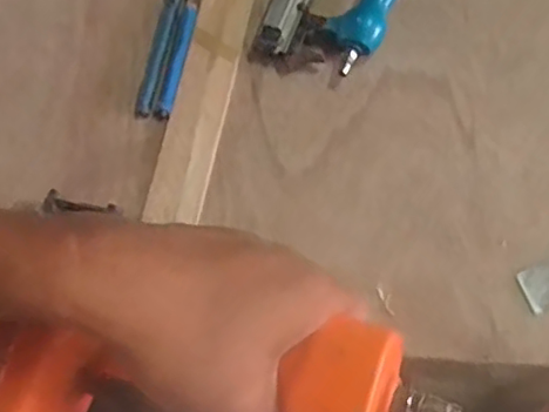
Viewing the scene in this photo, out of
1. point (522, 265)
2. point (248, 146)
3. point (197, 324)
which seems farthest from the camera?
point (248, 146)

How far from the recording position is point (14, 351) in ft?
1.048

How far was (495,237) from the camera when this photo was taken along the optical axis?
2.131 ft

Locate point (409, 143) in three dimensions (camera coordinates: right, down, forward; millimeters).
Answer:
(142, -64, 692)

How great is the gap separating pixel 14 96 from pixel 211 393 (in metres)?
0.621

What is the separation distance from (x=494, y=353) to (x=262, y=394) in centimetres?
41.4

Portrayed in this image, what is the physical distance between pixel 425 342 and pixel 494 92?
0.896ft

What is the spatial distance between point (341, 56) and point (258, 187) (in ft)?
0.549

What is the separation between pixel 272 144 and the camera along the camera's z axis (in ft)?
2.350

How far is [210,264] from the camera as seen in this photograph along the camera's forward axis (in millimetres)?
271

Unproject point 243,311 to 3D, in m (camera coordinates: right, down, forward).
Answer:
(-0.011, 0.041, 0.263)

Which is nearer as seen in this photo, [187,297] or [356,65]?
[187,297]

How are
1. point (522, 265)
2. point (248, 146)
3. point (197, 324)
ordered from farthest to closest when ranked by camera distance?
1. point (248, 146)
2. point (522, 265)
3. point (197, 324)

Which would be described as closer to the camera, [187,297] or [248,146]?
[187,297]

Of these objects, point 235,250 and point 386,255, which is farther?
point 386,255

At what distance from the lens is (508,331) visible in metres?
0.619

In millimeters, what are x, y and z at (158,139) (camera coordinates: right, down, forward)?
(-120, -71, 739)

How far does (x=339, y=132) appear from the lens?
2.352 ft

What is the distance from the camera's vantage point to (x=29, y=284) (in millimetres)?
259

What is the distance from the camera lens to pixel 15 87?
2.577 feet

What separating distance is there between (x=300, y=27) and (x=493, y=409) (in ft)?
2.872

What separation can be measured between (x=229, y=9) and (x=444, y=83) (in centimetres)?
25.6

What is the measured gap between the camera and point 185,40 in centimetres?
76.4
